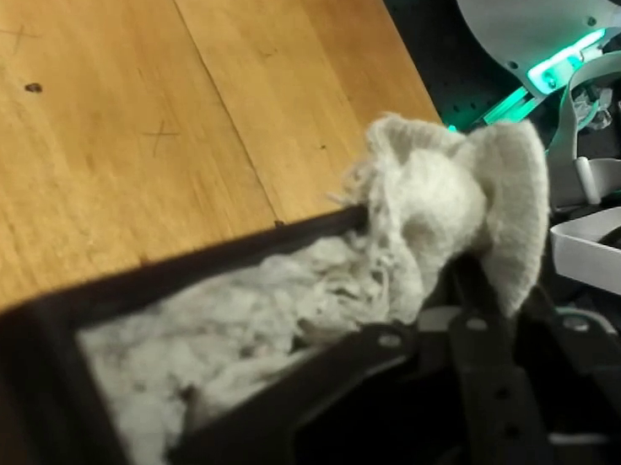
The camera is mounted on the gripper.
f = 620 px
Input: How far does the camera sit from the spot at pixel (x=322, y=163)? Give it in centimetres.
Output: 31.8 centimetres
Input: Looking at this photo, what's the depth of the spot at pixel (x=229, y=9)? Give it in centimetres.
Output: 31.7 centimetres
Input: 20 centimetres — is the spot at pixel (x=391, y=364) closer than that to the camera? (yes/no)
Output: yes
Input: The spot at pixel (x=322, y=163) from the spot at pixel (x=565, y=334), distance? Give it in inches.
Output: 8.3 inches
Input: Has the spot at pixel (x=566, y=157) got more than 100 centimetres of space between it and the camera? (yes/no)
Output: no
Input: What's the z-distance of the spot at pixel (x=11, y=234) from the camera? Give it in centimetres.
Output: 23.4 centimetres
